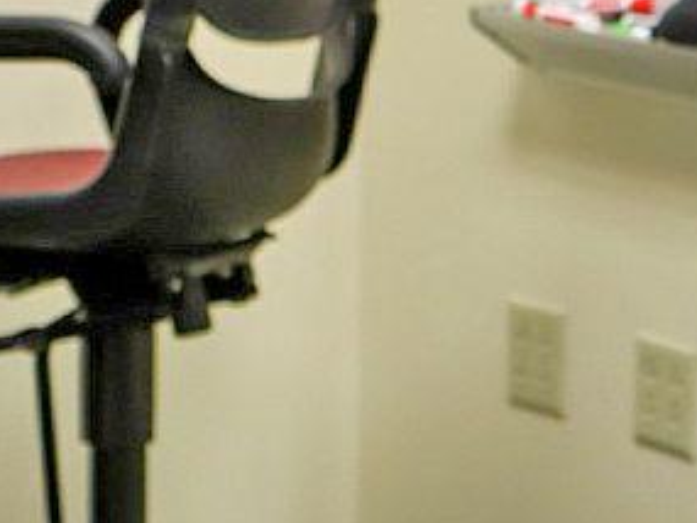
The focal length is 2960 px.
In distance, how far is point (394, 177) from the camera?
13.2 ft

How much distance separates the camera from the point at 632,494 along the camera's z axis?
364cm

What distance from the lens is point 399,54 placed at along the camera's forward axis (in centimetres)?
395

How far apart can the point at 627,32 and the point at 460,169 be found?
51 centimetres

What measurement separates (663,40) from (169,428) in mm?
1033

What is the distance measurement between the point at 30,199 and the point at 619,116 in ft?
2.92

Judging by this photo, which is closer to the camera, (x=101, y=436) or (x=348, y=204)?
(x=101, y=436)

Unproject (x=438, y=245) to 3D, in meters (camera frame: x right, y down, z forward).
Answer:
(0.12, -0.02, 3.95)

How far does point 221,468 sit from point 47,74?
614mm

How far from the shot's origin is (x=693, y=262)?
3494mm

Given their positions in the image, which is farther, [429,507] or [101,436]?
[429,507]

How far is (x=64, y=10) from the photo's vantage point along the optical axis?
12.7ft

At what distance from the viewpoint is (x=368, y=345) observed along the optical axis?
4139mm

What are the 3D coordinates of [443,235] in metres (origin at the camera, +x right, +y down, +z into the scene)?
(0.13, -0.03, 3.94)

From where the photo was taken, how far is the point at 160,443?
404 cm

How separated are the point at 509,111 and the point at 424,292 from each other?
0.34 m

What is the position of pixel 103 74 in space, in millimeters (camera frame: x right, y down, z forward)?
(-246, -189, 3009)

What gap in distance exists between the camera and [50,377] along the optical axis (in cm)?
381

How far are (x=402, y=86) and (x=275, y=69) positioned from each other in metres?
0.20

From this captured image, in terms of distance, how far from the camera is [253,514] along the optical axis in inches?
163
